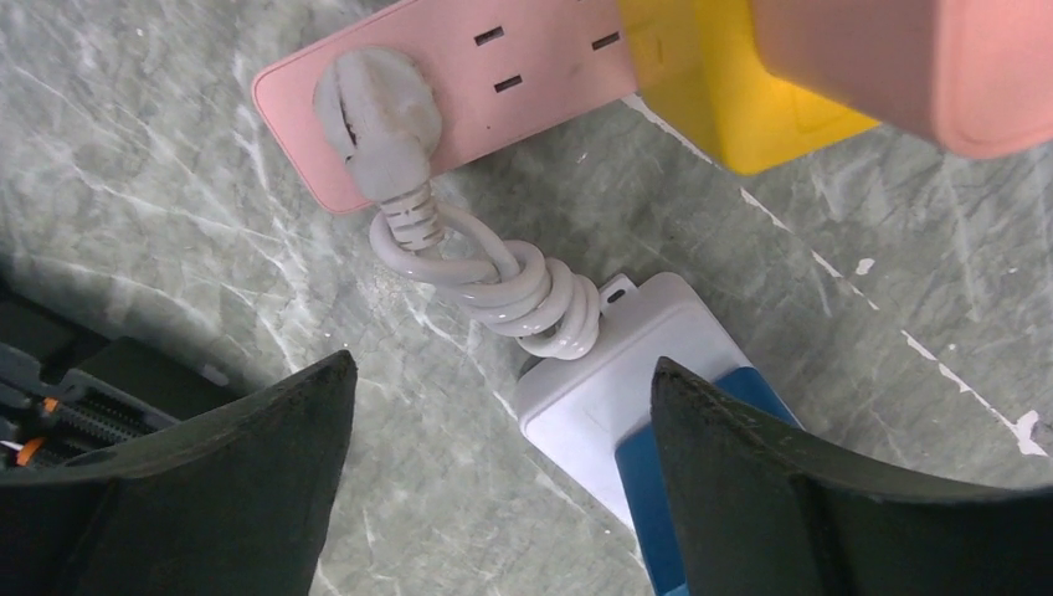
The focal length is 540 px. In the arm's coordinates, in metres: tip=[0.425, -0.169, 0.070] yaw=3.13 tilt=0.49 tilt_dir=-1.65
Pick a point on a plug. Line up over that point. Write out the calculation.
Plug: pixel (373, 124)
Spot straight below the gripper: (503, 337)
Error right in the image ≈ -0.030 m
Error up in the image ≈ 0.063 m
Image right, in the arm's axes = (cos(yaw), sin(yaw)) = (cos(3.13), sin(3.13)) = (-1.000, 0.012)
Image up, in the arm's axes = (-sin(yaw), cos(yaw)) = (-0.012, -1.000)
Move = error right × image right + error up × image up = -0.030 × (-1.000, 0.012) + 0.063 × (-0.012, -1.000) = (0.029, -0.063) m
New position = tip + move = (0.425, -0.169) + (0.029, -0.063) = (0.454, -0.232) m
Distance to move = √(0.029² + (-0.063)²) = 0.069 m
Lined up to begin with (within 0.02 m)? 0.069 ≥ 0.02, so no
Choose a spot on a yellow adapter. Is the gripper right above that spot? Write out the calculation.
Yellow adapter: pixel (720, 112)
Spot straight below the gripper: (503, 337)
Error right in the image ≈ 0.040 m
Error up in the image ≈ 0.068 m
Image right, in the arm's axes = (cos(yaw), sin(yaw)) = (cos(3.13), sin(3.13)) = (-1.000, 0.012)
Image up, in the arm's axes = (-sin(yaw), cos(yaw)) = (-0.012, -1.000)
Move = error right × image right + error up × image up = 0.040 × (-1.000, 0.012) + 0.068 × (-0.012, -1.000) = (-0.041, -0.068) m
New position = tip + move = (0.425, -0.169) + (-0.041, -0.068) = (0.384, -0.237) m
Distance to move = √((-0.041)² + (-0.068)²) = 0.079 m
Lined up (within 0.02 m)? 0.079 ≥ 0.02, so no
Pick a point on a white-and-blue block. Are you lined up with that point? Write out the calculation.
White-and-blue block: pixel (621, 397)
Spot straight below the gripper: (503, 337)
Error right in the image ≈ 0.041 m
Error up in the image ≈ -0.030 m
Image right, in the arm's axes = (cos(yaw), sin(yaw)) = (cos(3.13), sin(3.13)) = (-1.000, 0.012)
Image up, in the arm's axes = (-sin(yaw), cos(yaw)) = (-0.012, -1.000)
Move = error right × image right + error up × image up = 0.041 × (-1.000, 0.012) + (-0.030) × (-0.012, -1.000) = (-0.041, 0.030) m
New position = tip + move = (0.425, -0.169) + (-0.041, 0.030) = (0.384, -0.139) m
Distance to move = √((-0.041)² + 0.030²) = 0.051 m
Lined up (within 0.02 m)? 0.051 ≥ 0.02, so no
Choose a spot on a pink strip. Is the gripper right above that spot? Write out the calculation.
Pink strip: pixel (534, 62)
Spot straight below the gripper: (503, 337)
Error right in the image ≈ 0.009 m
Error up in the image ≈ 0.077 m
Image right, in the arm's axes = (cos(yaw), sin(yaw)) = (cos(3.13), sin(3.13)) = (-1.000, 0.012)
Image up, in the arm's axes = (-sin(yaw), cos(yaw)) = (-0.012, -1.000)
Move = error right × image right + error up × image up = 0.009 × (-1.000, 0.012) + 0.077 × (-0.012, -1.000) = (-0.010, -0.077) m
New position = tip + move = (0.425, -0.169) + (-0.010, -0.077) = (0.415, -0.246) m
Distance to move = √((-0.010)² + (-0.077)²) = 0.078 m
Lined up (within 0.02 m)? 0.078 ≥ 0.02, so no
